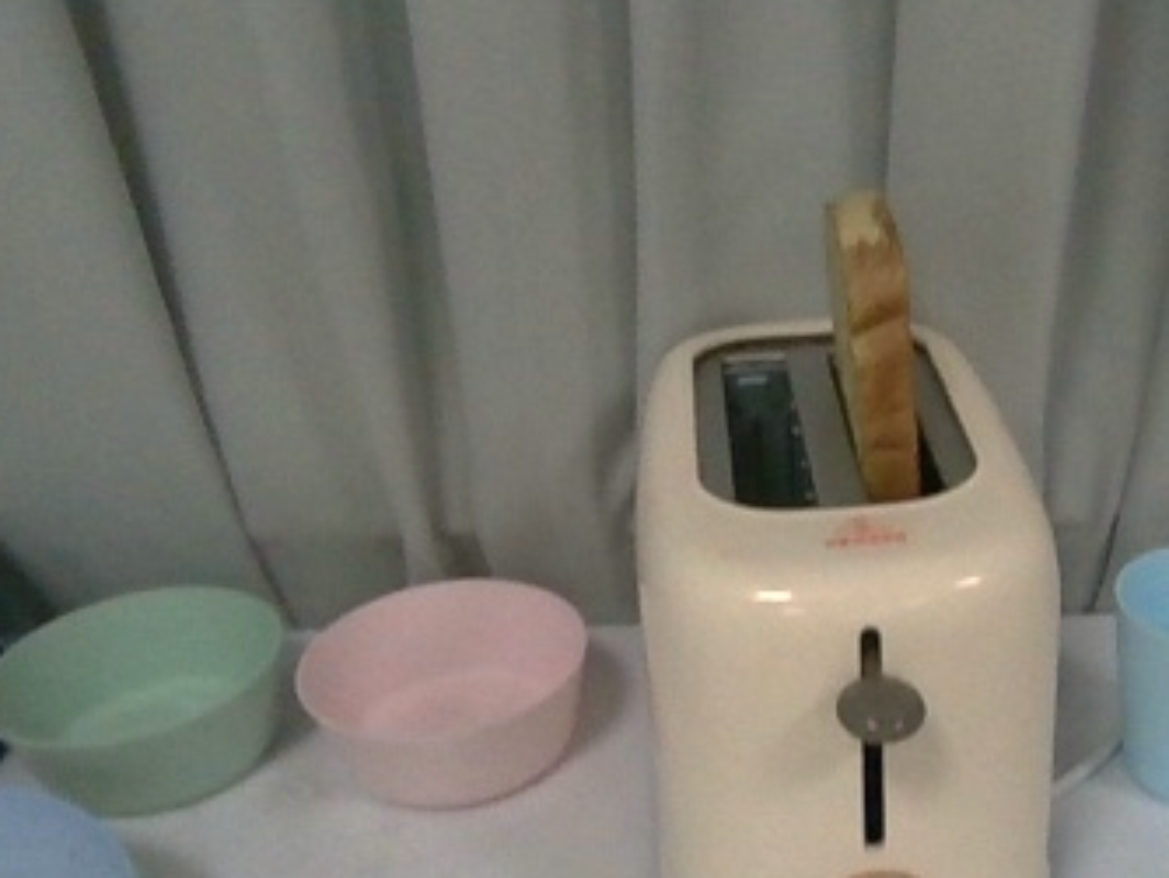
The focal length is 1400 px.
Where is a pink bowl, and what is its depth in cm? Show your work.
Pixel: (446, 683)
Edge pixels: (299, 694), (579, 694)
Size in pixels = 579 - 299 = 280 px
Physical size: about 11.7 cm
Distance = focal length * physical size / size in pixels = 1400 * 11.7 / 280 = 58.5 cm
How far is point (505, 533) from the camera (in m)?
0.623
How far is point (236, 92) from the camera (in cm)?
51.1
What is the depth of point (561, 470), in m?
0.602
